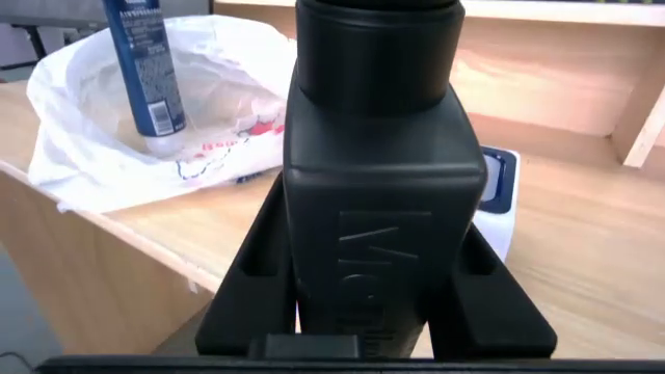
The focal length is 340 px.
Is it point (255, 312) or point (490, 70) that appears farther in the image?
point (490, 70)

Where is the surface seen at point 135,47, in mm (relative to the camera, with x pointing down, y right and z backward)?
(-151, -206, -356)

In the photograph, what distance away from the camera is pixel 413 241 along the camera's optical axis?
0.066 meters

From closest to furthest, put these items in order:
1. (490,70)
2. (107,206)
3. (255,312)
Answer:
1. (255,312)
2. (107,206)
3. (490,70)

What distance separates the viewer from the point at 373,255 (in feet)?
0.226

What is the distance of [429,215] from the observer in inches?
2.40

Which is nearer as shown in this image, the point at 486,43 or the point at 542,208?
the point at 542,208

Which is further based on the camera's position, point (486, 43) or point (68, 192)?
point (486, 43)

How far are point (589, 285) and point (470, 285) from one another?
9.94 inches

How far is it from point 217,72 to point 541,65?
478 millimetres

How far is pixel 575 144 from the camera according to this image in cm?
47.5

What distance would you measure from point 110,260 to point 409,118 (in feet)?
3.640

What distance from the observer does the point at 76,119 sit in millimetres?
376

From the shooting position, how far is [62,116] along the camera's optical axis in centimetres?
36.6

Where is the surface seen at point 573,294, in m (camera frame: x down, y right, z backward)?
(0.078, 0.180, -0.250)

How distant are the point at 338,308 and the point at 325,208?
35 mm

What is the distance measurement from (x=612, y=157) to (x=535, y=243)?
0.256 m

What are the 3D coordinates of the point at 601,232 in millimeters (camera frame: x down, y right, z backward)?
(39, 251, -312)

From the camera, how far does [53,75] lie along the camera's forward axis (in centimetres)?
36.4

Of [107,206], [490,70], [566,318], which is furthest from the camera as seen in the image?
[490,70]

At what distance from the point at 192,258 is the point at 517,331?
0.857 feet

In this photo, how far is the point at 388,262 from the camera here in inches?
2.78

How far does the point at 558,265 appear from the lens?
0.903 feet
